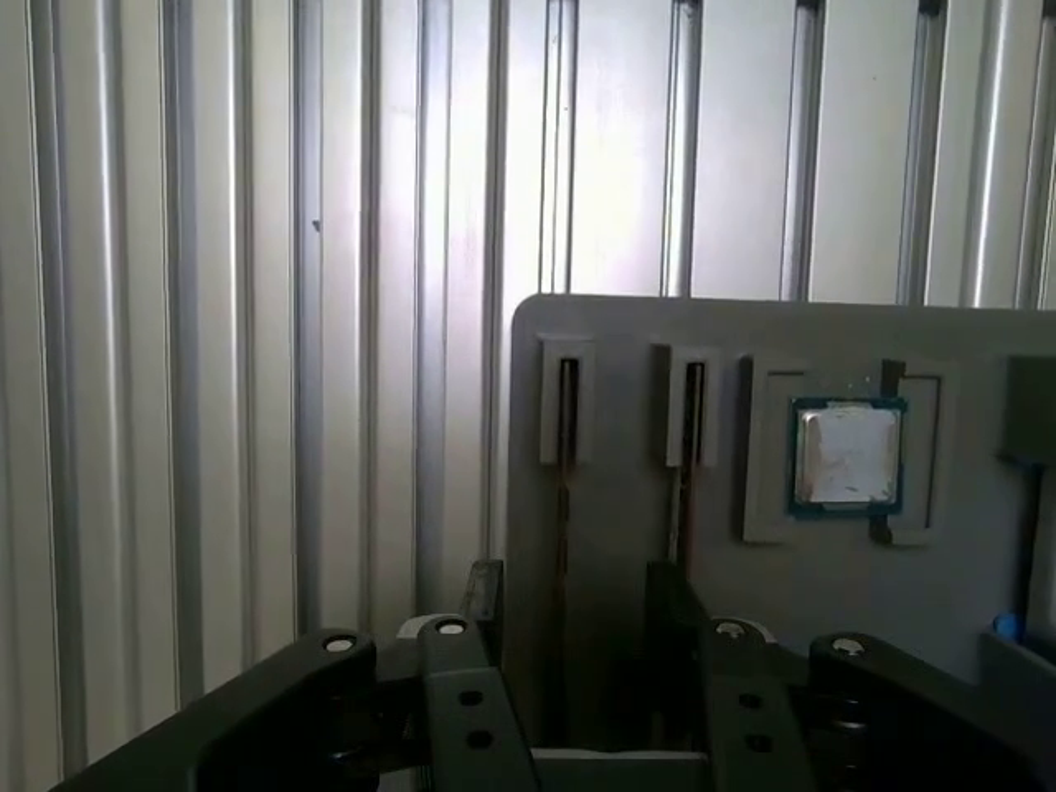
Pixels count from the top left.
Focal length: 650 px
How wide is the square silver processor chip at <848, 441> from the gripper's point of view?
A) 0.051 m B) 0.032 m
B)

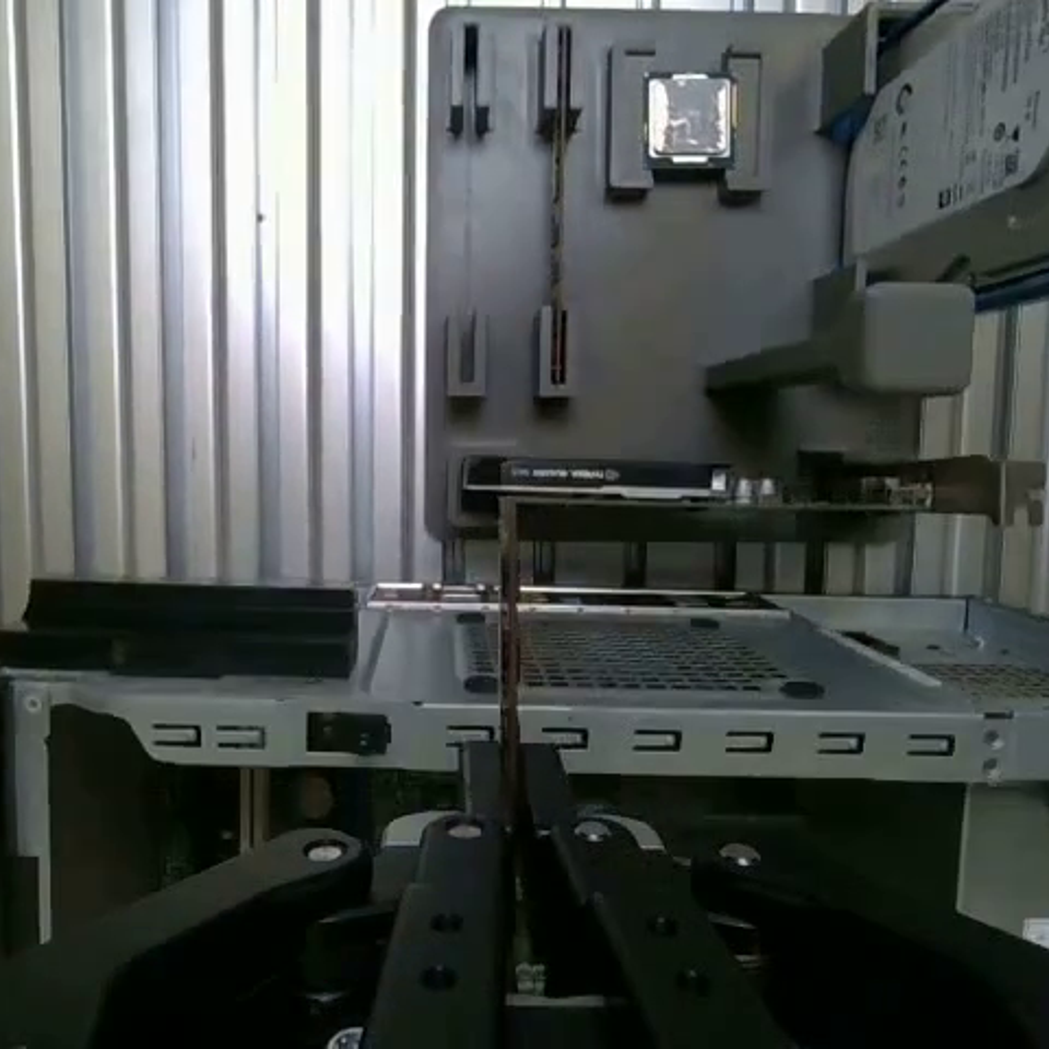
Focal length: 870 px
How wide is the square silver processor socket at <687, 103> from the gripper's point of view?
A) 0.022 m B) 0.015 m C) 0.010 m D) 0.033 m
D)

